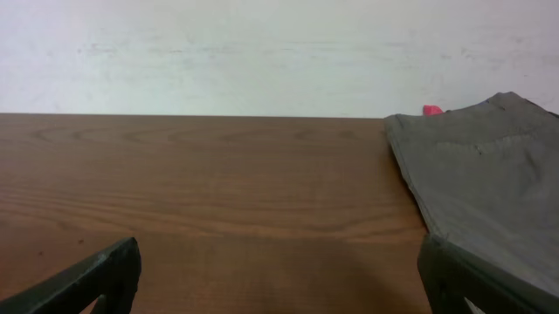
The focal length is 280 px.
1. The cloth @ 476,153 is on the left or the right of the end effector? Reply in plain English.
To grasp the cloth @ 476,153, the jaws have to slide right.
2. How much does the wrist need to advance for the fingertips to be even with the cloth @ 476,153? Reply in plain English.
Ignoring sideways offset, the cloth @ 476,153 is ahead of the fingertips along the tool axis by 31.5 centimeters.
